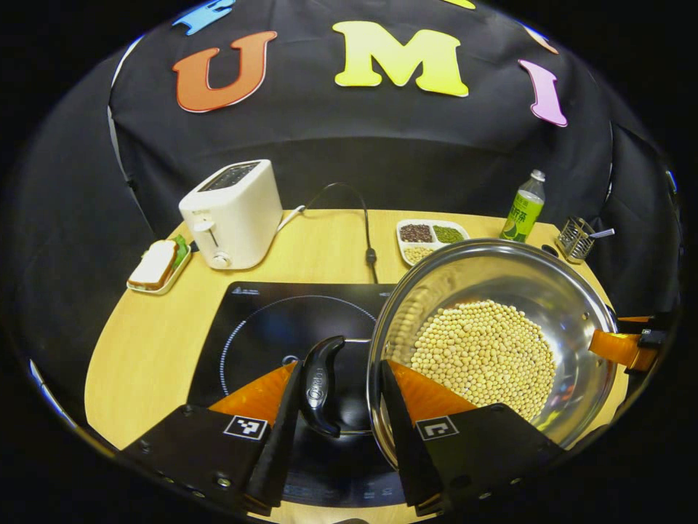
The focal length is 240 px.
What depth does the camera see the wooden table seen at 162,327 at?
10.9 inches
Please give distance of the steel pot seen at 511,284 from the wooden table seen at 162,327.
19.6 inches
Please determine how far apart the surface at 179,283 and the surface at 440,238 are.
20.5 inches
Can you tell how far the steel pot seen at 511,284 is from the camera?
8.1 inches
How far into the scene is the surface at 282,285, counting from the camera?
11.6 inches
